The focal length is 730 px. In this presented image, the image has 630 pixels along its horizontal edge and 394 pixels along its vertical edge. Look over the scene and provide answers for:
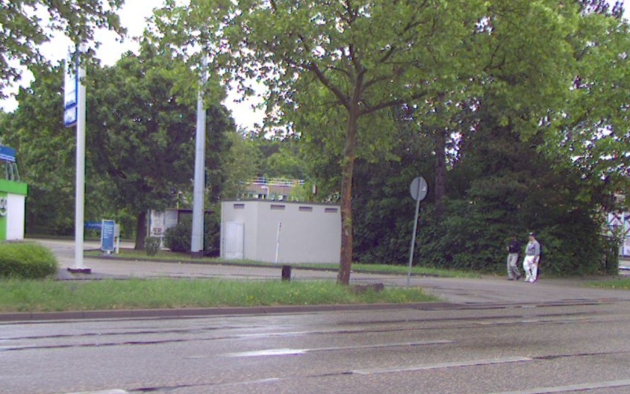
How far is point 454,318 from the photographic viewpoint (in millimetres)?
14781

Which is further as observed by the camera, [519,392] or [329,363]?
[329,363]

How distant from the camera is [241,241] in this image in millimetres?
31740

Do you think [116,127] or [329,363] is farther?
[116,127]

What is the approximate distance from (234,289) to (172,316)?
6.88 feet

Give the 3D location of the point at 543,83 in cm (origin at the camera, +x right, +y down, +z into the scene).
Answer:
(517, -249, 1796)

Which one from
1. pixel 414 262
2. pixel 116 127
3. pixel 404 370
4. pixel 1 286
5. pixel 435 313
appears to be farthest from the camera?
pixel 116 127

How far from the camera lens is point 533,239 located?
28.4 m

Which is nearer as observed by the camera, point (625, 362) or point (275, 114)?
point (625, 362)

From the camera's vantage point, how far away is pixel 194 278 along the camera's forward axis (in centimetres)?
1778

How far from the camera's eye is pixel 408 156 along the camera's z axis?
38.5 metres

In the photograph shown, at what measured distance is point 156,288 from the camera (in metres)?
16.0

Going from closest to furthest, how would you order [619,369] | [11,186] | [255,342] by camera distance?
[619,369] → [255,342] → [11,186]

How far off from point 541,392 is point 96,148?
27.8 metres

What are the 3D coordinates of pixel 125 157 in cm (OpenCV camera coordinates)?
(-923, -186, 3486)

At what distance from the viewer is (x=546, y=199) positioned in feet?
110

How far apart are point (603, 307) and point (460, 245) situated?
53.5ft

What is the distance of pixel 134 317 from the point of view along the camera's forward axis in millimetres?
14069

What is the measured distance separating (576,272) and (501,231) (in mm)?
3347

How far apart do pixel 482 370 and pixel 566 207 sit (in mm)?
26614

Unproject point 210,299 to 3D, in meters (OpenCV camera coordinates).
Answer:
(-2.26, 2.13, 15.67)

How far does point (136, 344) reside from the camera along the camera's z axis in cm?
983

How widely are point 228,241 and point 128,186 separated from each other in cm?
625
